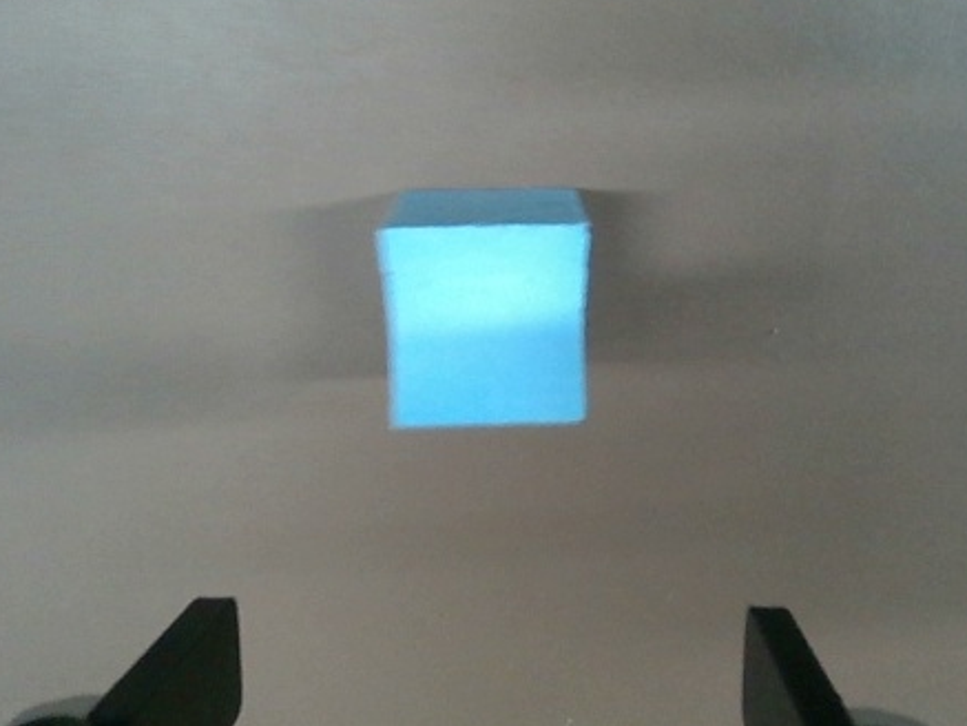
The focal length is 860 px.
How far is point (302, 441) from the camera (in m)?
0.313
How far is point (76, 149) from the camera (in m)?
0.275
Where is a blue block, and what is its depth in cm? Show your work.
Position in the image: (483, 266)
Edges: (385, 309), (582, 305)
Size in pixels = √((582 − 385)² + (309 − 305)²) = 197 px
Physical size ≈ 5.5 cm
Depth = focal length × physical size / size in pixels = 860 × 5.5 / 197 = 24.0 cm
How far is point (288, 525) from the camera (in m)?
0.325
